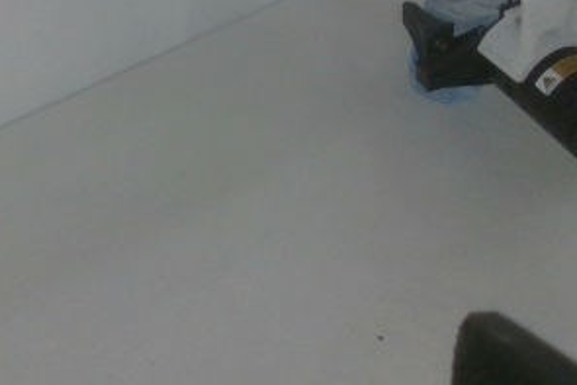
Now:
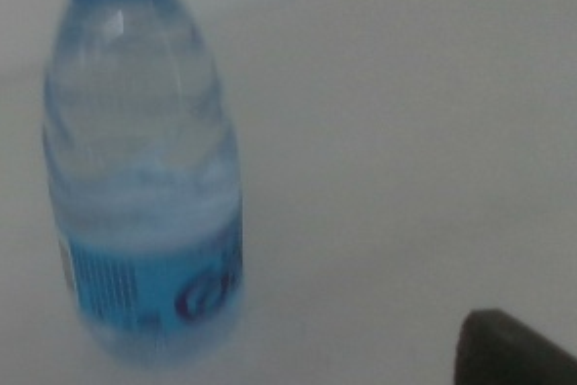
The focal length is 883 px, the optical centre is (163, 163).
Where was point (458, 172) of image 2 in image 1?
[184, 241]
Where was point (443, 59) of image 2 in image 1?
[176, 152]
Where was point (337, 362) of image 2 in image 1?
[118, 377]
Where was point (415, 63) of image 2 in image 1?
[159, 156]
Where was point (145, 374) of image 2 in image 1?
out of view
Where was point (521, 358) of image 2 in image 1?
on the gripper
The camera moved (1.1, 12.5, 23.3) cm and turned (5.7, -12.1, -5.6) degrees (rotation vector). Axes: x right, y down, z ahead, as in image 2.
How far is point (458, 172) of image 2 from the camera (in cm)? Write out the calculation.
Same point in image 1: (184, 241)
Lens distortion: small
Corrected for the turn = (184, 241) rotated by (-5.7, 12.1, 5.6) degrees = (363, 345)
Parallax in y = 345 - 172 = 173 px
Pixels from centre = 345 - 163 = 182 px
Depth = (focal length * move down - pixels from centre * move ahead) / parallax = (883 * 12.5 - 182 * 23.3) / 173 = (11037.5 - 4240.6) / 173 = 6796.9 / 173 = 39.3 cm
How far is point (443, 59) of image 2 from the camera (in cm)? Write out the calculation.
Same point in image 1: (176, 152)
Lens distortion: small
Corrected for the turn = (176, 152) rotated by (-5.7, 12.1, 5.6) degrees = (363, 252)
Parallax in y = 252 - 59 = 193 px
Pixels from centre = 252 - 163 = 89 px
Depth = (focal length * move down - pixels from centre * move ahead) / parallax = (883 * 12.5 - 89 * 23.3) / 193 = (11037.5 - 2073.7) / 193 = 8963.8 / 193 = 46.4 cm
